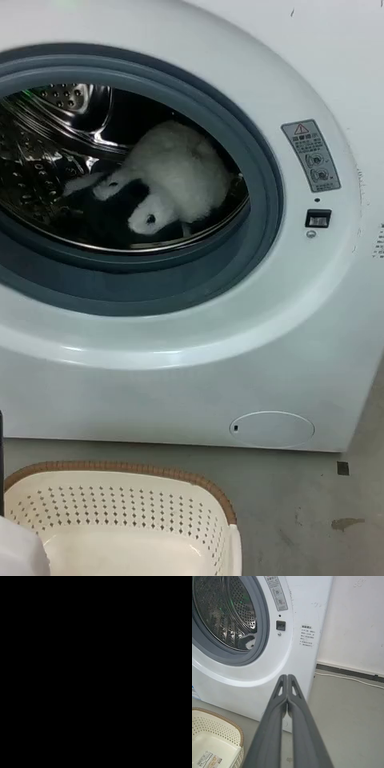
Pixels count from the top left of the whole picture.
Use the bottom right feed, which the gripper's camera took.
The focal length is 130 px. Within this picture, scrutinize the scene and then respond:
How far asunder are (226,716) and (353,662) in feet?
2.635

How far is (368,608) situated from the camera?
65.6 centimetres

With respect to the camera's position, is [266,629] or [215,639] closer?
[266,629]

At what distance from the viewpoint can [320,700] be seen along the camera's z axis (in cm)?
74.8

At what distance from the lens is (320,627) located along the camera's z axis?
0.876 ft

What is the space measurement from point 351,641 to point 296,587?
65.1 cm

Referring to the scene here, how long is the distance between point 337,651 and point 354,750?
1.805ft

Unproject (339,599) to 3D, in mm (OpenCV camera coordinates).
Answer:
(268, -380, 674)

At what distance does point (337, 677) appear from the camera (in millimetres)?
897

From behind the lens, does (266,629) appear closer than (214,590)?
Yes

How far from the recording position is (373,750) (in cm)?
54.9

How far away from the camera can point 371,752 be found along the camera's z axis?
0.546 m

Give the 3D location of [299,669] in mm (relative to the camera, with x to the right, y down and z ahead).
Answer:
(29, -6, 344)

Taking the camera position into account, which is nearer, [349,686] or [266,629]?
[266,629]

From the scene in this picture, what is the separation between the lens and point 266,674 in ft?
1.378

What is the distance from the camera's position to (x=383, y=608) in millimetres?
637

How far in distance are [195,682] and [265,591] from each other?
52.2cm
